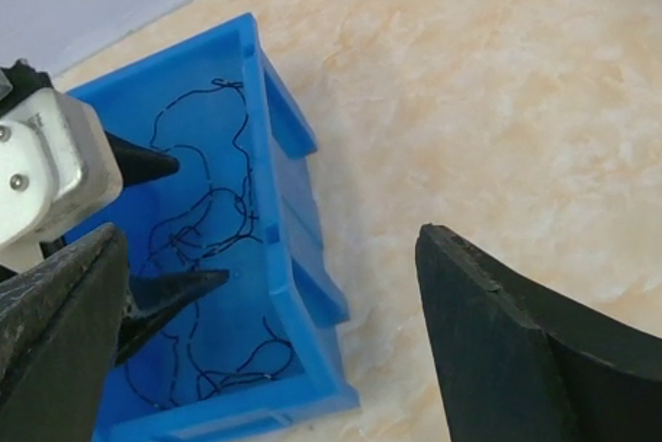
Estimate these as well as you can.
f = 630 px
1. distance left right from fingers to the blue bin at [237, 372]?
left by 3.0 centimetres
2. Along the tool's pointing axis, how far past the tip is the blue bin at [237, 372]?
6.8 centimetres
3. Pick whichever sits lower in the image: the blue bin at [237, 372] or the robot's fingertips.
the blue bin at [237, 372]
